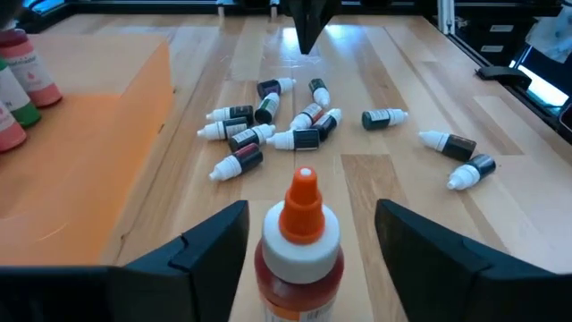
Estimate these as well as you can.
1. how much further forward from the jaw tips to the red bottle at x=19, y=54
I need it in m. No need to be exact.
0.21
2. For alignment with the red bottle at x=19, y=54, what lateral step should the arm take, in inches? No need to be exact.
left by 11
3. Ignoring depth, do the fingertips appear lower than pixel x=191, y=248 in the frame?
no
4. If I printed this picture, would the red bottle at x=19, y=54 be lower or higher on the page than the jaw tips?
higher
